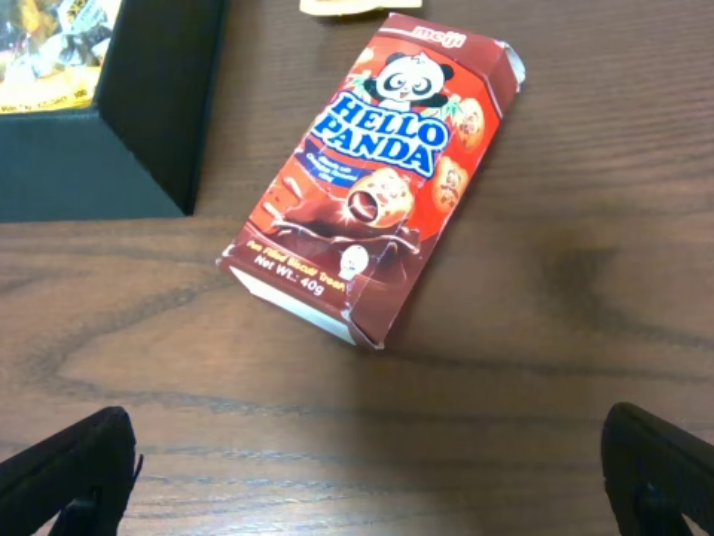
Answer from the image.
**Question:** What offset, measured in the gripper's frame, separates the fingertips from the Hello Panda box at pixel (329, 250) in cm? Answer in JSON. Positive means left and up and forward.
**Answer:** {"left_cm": 1.2, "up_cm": 0.2, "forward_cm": 9.2}

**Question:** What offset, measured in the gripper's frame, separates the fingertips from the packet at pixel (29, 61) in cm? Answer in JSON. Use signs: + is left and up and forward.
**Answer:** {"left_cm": 15.2, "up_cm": 6.5, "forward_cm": 16.3}

